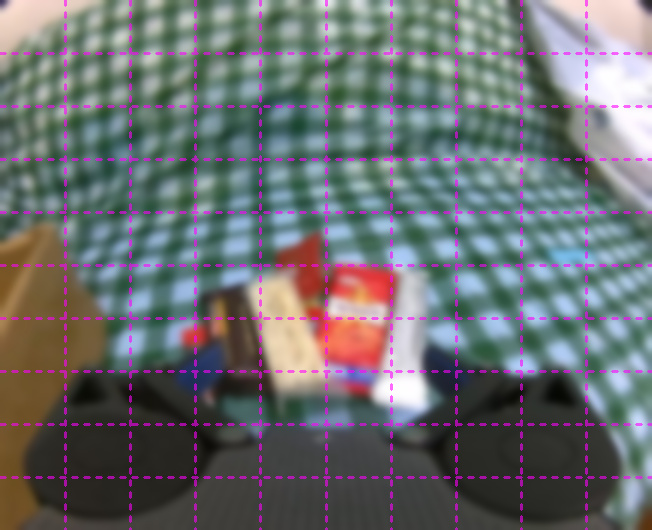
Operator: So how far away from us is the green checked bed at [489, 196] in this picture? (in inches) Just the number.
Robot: 17.0
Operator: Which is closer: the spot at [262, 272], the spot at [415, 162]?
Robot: spot at [262, 272]
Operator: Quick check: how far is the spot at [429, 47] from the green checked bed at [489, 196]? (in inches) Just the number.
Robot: 11.5
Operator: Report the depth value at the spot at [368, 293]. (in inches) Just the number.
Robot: 11.2
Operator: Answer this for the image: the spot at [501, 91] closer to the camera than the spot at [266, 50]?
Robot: nope
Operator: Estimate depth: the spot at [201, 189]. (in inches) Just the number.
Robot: 17.2
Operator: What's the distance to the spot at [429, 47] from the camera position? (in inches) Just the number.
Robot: 16.4
